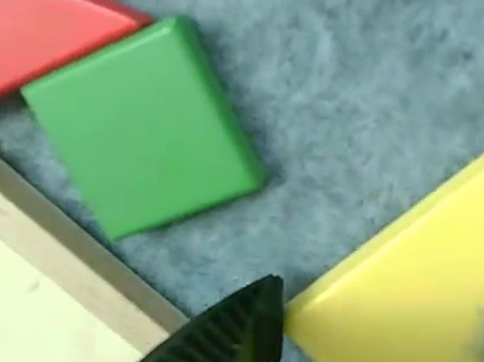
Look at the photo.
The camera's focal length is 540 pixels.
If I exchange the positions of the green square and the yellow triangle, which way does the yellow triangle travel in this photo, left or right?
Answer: left
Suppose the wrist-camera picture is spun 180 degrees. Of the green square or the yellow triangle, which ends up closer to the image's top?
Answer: the yellow triangle
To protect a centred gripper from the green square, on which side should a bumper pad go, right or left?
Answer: left
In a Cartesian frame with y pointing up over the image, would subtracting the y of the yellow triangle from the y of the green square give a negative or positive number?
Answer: positive
